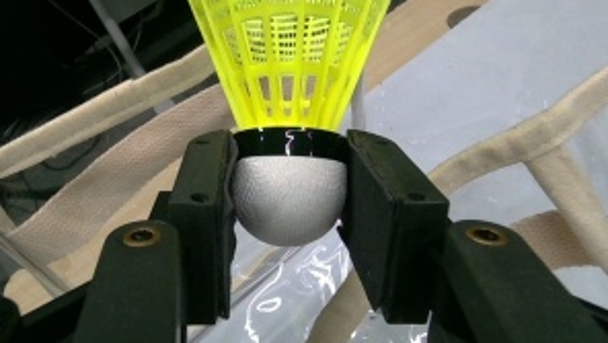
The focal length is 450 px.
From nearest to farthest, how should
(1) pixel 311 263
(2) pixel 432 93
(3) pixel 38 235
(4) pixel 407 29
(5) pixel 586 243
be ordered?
1. (5) pixel 586 243
2. (3) pixel 38 235
3. (1) pixel 311 263
4. (2) pixel 432 93
5. (4) pixel 407 29

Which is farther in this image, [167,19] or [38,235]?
[167,19]

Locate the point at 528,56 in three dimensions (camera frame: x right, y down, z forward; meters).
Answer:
(0.196, -0.101, 0.411)

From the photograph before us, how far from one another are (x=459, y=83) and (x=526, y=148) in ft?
0.97

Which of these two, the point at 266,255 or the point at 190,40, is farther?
the point at 190,40

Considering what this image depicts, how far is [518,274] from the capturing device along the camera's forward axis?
0.221ft

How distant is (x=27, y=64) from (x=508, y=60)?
1.50 metres

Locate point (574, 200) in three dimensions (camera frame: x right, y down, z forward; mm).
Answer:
(75, 8, 133)

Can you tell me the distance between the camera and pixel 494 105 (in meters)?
0.38

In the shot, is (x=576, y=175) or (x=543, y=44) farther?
(x=543, y=44)

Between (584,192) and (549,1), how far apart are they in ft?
1.29

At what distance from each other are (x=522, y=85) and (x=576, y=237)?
11.12 inches

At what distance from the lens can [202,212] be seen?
0.244 feet

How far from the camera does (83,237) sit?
0.607 feet

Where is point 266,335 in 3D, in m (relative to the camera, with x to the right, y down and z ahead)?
(-0.026, 0.110, 0.298)

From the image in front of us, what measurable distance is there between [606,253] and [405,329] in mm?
165

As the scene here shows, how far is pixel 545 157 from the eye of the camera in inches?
5.15

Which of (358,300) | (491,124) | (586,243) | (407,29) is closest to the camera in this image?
(358,300)

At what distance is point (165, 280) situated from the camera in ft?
0.20

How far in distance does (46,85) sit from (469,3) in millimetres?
1460

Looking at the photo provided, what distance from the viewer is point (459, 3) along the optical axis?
507 millimetres

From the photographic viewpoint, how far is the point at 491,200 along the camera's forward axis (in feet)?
1.08

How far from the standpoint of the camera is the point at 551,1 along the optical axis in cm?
45.1
